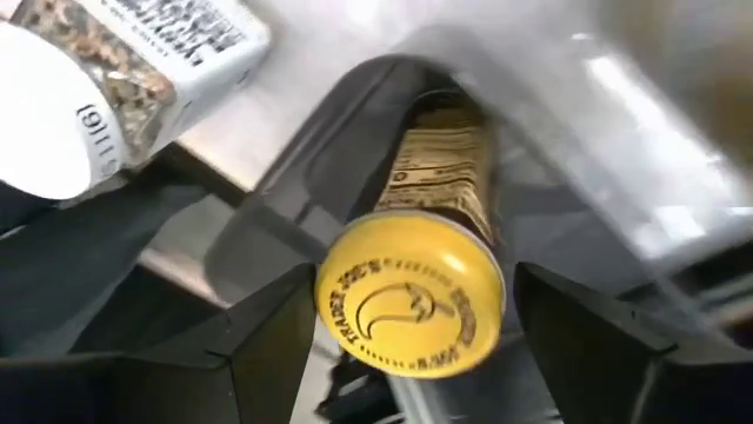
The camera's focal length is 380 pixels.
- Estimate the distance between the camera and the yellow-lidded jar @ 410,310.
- 0.092 m
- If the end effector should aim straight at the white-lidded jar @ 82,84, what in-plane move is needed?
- Left by 0.085 m / up by 0.053 m
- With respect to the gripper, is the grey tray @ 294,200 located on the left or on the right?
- Left
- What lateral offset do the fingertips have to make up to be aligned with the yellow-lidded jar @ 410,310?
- Left by 0.004 m
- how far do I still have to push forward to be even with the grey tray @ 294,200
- 0.126 m
